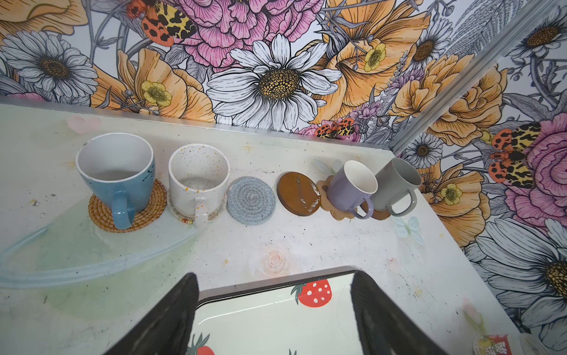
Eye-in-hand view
* **side shift to align with the grey-blue coaster at x=251, y=200:** Left 48 millimeters
* **forward end effector travel left to the white cup at x=198, y=181:** 277 millimeters
* **the light blue cup at x=118, y=172 depth along approach from the jaw tips:** 219 millimeters
* **the tan coaster at x=147, y=211 side-to-side offset from the jaws:** Left 214 millimeters
* **lateral correction for the light blue cup at x=118, y=172:** Left
* **the brown disc side relative to gripper (left/right):** Right
* **side offset from the jaws to the lavender cup at x=353, y=187:** Right 168 millimeters
